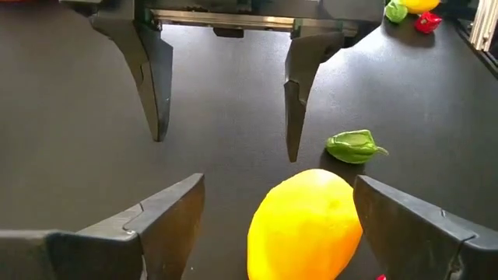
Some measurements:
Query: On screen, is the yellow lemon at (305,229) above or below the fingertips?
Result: below
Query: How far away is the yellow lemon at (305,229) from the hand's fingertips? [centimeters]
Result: 2.6 cm
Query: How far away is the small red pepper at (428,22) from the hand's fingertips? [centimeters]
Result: 42.1 cm
